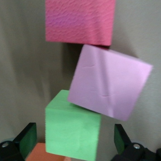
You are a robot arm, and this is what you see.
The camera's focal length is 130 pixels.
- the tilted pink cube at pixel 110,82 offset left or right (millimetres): right 35
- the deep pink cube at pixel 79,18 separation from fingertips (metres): 0.126
